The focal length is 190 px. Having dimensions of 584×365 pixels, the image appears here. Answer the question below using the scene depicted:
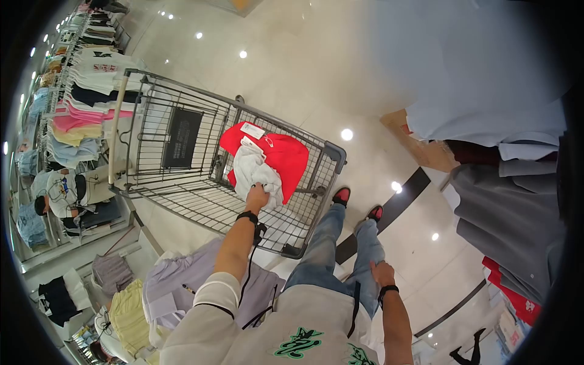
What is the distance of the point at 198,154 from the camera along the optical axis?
2.609 feet

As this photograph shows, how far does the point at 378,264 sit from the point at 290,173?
0.511m

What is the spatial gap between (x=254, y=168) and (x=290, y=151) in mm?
163

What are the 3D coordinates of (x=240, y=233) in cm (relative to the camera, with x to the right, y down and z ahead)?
(-11.0, 12.9, 42.2)

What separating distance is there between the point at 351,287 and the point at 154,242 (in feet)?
7.270

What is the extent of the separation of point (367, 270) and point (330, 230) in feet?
1.040

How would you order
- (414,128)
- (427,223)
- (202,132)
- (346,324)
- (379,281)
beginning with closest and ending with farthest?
(346,324) → (414,128) → (379,281) → (202,132) → (427,223)

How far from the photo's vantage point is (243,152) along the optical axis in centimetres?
76.2

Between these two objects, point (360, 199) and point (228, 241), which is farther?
point (360, 199)

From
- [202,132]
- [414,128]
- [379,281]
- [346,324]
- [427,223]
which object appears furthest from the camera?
[427,223]

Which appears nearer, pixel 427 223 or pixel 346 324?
pixel 346 324

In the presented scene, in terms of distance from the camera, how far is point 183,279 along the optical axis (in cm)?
52.5

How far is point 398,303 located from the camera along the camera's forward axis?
14.91 inches

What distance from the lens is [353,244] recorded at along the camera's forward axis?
1.231m

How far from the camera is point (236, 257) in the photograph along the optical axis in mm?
371

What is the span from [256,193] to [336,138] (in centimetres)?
77.8

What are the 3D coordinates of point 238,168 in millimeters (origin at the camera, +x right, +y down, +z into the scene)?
(-199, -48, 759)

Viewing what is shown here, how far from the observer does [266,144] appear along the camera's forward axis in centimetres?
76.1

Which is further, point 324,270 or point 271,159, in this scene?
point 271,159

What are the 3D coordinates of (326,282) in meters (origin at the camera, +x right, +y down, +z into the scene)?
(0.126, 0.328, 0.521)

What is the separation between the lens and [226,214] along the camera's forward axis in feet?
2.139

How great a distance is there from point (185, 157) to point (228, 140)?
0.213m

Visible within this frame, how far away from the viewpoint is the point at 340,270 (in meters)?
1.153
